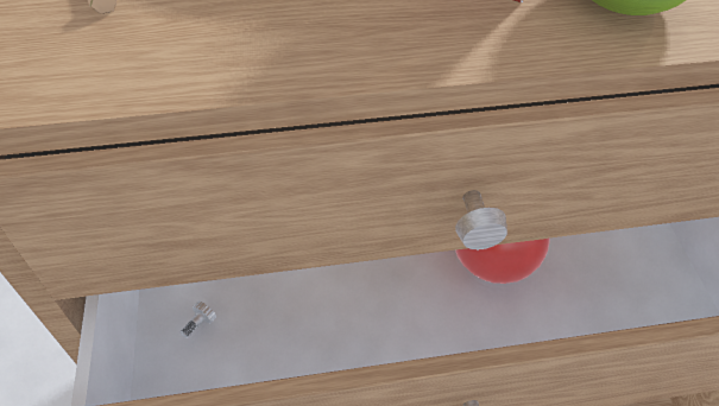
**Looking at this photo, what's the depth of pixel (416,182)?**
336mm

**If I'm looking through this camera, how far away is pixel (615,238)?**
559mm

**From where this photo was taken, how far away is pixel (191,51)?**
314mm

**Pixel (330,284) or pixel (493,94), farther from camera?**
pixel (330,284)

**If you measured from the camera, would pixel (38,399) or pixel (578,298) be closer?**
pixel (578,298)

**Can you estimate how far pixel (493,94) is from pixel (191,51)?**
151mm

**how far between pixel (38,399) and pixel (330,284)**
584mm

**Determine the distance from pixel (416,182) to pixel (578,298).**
255mm

